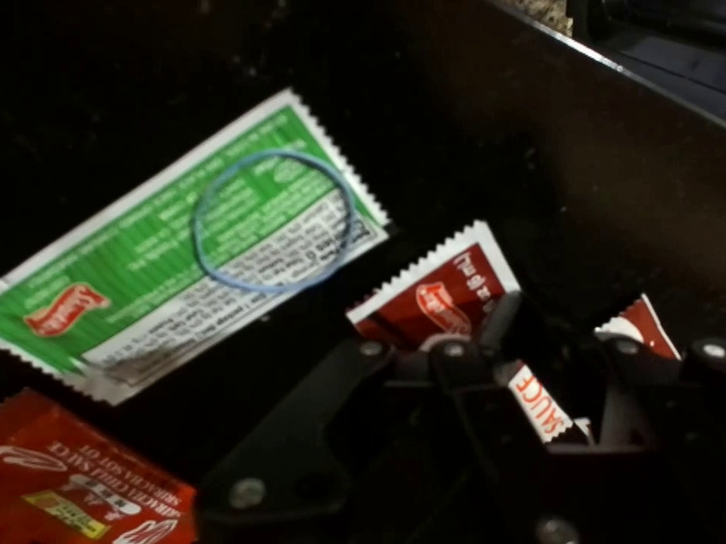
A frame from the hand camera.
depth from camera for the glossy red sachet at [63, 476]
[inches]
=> 6.1in
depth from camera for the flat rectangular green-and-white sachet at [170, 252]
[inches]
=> 5.2in
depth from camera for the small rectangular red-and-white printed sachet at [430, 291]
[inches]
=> 6.0in
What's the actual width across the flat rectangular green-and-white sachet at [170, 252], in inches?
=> 1.7in
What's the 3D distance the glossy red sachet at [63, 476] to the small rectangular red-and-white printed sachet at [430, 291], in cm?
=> 11.6cm
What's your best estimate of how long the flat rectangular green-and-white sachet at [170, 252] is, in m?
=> 0.095m
